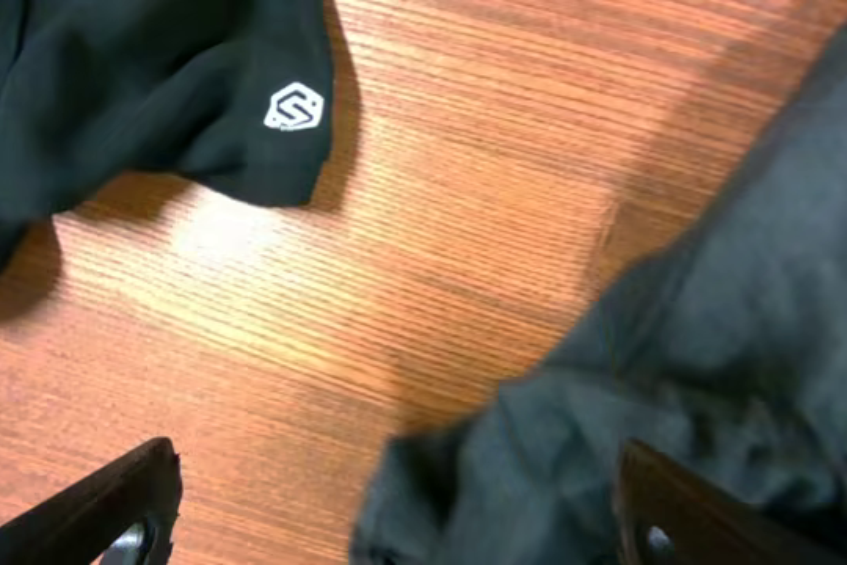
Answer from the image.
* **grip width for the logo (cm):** 1.7
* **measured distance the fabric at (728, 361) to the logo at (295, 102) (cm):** 17.1
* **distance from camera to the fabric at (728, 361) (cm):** 17.6
